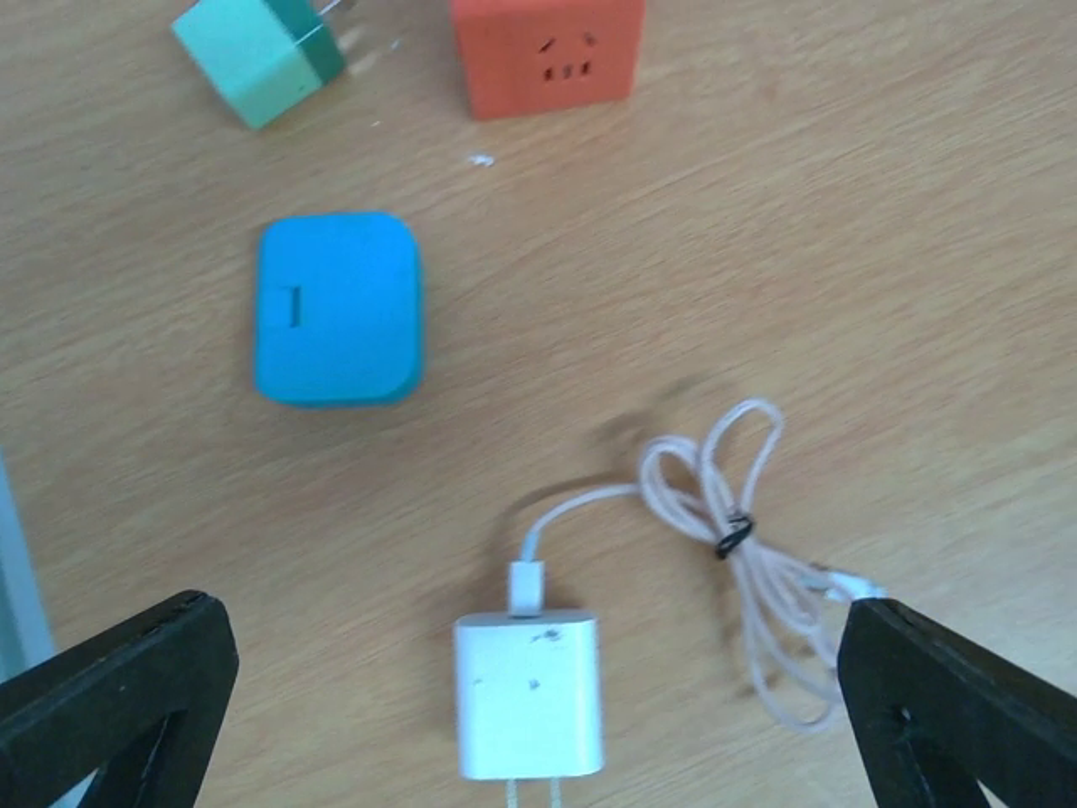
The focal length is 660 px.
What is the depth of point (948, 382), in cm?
22.2
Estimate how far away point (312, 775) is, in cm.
21.1
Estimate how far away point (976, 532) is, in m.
0.214
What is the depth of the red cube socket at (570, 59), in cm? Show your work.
Physical size ≈ 5.9 cm
Endpoints: (461, 59), (636, 59)
Size in pixels = 636 - 461 = 175 px
Distance = focal length * physical size / size in pixels = 660 * 5.9 / 175 = 22.3 cm
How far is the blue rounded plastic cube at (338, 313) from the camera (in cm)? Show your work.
Physical size ≈ 6.6 cm
Endpoints: (338, 214), (338, 406)
Size in pixels = 406 - 214 = 192 px
Distance = focal length * physical size / size in pixels = 660 * 6.6 / 192 = 22.7 cm
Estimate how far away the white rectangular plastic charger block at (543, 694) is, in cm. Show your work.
Physical size ≈ 4.0 cm
Endpoints: (458, 698), (599, 692)
Size in pixels = sqrt((599 - 458)^2 + (698 - 692)^2) = 141 px
Distance = focal length * physical size / size in pixels = 660 * 4.0 / 141 = 18.7 cm
